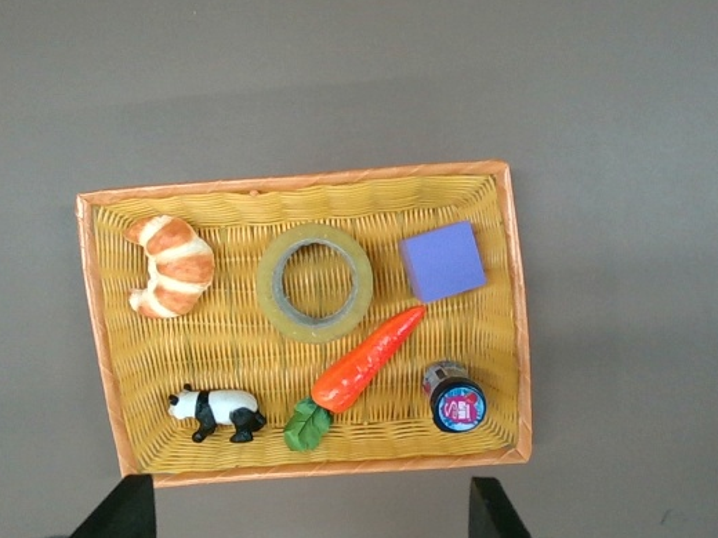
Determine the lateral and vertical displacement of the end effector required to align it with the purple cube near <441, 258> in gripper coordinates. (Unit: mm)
Right 96 millimetres; up 77 millimetres.
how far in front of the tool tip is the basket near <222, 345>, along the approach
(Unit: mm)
About 392 millimetres.
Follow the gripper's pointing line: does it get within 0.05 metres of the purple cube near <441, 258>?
No.
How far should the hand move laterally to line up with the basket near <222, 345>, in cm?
Left 11.8 centimetres.
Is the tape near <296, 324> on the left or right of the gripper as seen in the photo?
Left.
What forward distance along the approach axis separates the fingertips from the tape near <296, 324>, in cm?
About 34.2 centimetres.
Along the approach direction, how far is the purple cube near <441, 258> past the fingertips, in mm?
About 327 millimetres.
